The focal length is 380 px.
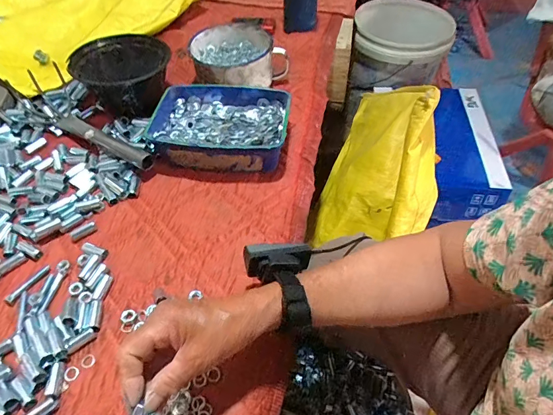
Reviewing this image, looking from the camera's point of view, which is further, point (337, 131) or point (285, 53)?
point (337, 131)

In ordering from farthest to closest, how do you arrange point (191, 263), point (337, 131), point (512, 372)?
1. point (337, 131)
2. point (191, 263)
3. point (512, 372)

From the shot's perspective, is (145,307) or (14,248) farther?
(14,248)

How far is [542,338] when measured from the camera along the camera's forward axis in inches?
12.17

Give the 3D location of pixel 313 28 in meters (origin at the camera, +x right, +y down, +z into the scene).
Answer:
(0.082, -0.395, 0.832)

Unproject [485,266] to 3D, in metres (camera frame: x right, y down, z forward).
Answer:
(0.193, 0.055, 0.350)

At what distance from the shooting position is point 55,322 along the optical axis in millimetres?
429

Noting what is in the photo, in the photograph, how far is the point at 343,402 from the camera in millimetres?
544

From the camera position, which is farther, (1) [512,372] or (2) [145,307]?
(2) [145,307]

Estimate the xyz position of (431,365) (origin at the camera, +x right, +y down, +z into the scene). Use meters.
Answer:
(0.192, 0.195, 0.468)

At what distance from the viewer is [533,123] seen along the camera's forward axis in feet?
3.478

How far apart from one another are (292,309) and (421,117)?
54.7 cm

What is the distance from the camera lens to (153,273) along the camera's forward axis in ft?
1.564

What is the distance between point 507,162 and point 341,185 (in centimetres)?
74.2

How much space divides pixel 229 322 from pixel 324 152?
1.083 meters

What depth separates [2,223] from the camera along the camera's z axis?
0.518m

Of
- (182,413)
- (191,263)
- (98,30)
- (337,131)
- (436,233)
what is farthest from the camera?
(337,131)

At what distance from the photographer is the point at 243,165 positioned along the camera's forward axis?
559 mm

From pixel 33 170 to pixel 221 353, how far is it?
0.452 metres

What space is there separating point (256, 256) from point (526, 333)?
252 millimetres

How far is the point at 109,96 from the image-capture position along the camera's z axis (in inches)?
24.32

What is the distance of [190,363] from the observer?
31.7cm

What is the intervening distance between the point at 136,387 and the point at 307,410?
0.316 meters
